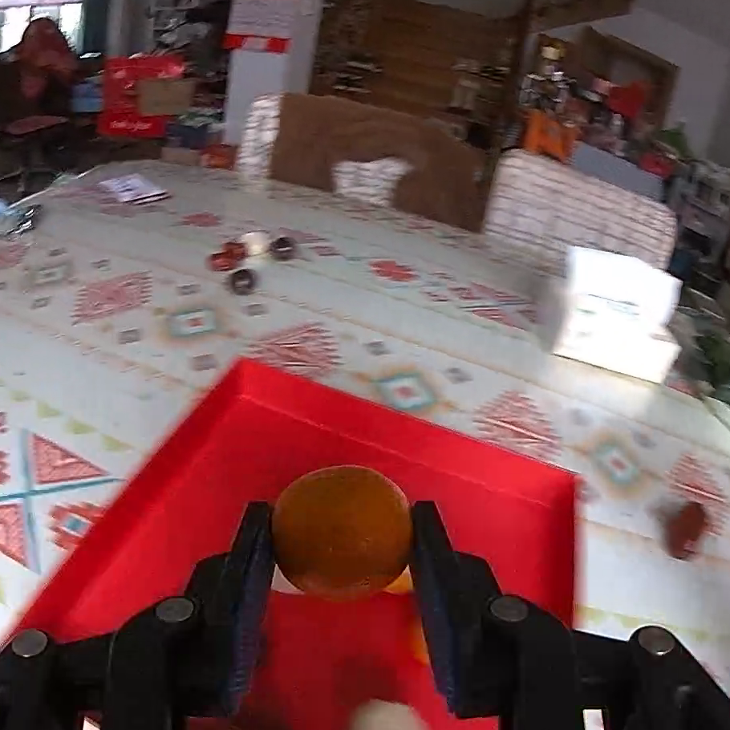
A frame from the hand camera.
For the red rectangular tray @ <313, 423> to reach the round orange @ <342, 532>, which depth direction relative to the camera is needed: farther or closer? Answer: closer
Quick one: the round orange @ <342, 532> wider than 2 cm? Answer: Yes.
